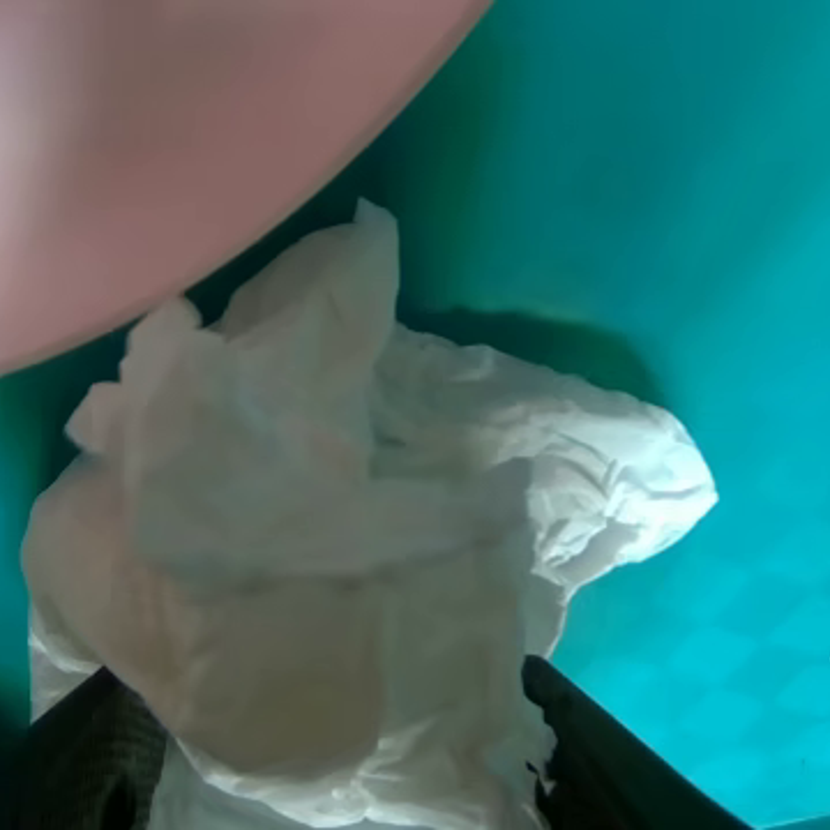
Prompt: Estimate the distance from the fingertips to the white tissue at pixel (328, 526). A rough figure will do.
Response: Looks like 0.03 metres.

